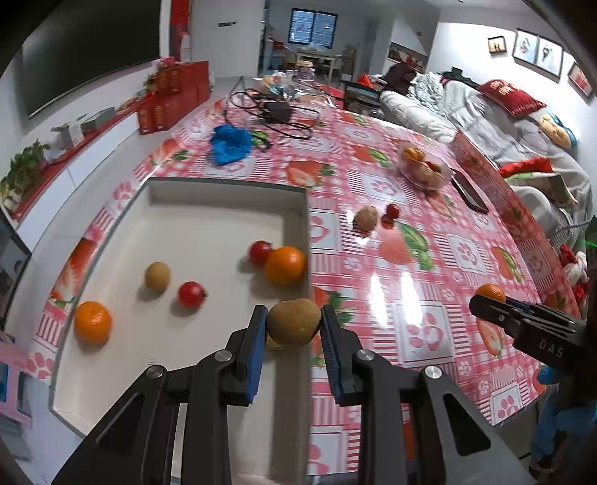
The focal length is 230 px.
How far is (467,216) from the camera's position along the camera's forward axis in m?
0.349

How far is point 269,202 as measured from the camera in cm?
26.7

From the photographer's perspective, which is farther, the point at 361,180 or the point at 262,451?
the point at 361,180

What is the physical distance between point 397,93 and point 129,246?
2.844 meters

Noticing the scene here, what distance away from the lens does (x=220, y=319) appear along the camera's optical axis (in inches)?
7.16

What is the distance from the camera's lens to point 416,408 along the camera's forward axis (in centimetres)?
5.7

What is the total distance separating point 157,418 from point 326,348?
0.072 metres

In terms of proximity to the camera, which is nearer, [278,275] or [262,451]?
[262,451]

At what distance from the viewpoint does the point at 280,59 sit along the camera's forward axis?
386.7cm

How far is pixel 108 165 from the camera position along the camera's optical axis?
1211mm

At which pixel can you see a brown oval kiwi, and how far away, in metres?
(294, 322), 0.104 metres

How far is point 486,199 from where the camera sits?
420 millimetres

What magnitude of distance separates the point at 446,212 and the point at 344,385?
393mm

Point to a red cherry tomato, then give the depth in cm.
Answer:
(392, 212), 29.0 cm

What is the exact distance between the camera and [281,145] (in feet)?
1.291

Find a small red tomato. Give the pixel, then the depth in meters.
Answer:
[260,252], 0.208 meters

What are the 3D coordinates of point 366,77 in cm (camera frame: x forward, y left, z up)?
(190.0, -83.2, 199.1)

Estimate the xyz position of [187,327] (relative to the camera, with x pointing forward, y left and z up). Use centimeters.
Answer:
(17.2, 8.9, -6.1)

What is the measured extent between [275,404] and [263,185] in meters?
0.223
